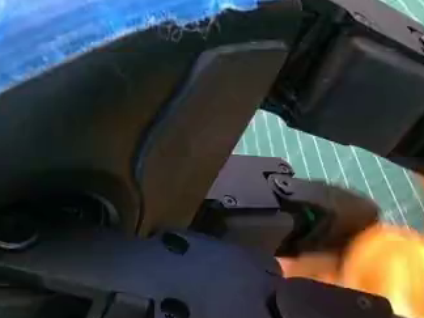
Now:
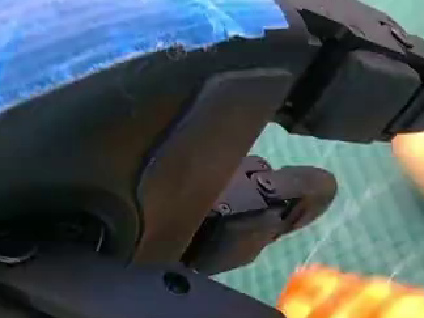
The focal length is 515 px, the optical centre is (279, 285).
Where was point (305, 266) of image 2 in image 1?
hidden
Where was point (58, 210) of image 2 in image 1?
on the gripper
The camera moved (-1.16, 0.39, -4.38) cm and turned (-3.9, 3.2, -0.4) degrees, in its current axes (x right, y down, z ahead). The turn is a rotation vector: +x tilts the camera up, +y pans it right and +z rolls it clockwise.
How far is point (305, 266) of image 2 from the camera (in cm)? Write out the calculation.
Same point in image 1: hidden, so can't triangulate
Depth by eye ≈ 29.8 cm
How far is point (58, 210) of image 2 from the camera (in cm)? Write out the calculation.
Same point in image 1: it moves with the camera, so can't triangulate
Depth by eye ≈ 6.3 cm
